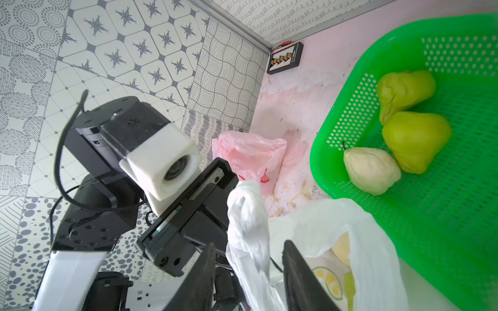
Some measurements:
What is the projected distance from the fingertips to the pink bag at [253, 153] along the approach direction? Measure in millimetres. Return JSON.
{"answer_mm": 357}
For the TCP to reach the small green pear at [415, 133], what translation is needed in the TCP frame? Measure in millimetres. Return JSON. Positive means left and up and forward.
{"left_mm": -233, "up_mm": 2, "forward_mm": 166}
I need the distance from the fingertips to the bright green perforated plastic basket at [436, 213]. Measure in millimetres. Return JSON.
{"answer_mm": 325}
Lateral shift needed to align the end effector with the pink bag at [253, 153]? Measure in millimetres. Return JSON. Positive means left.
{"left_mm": -14}
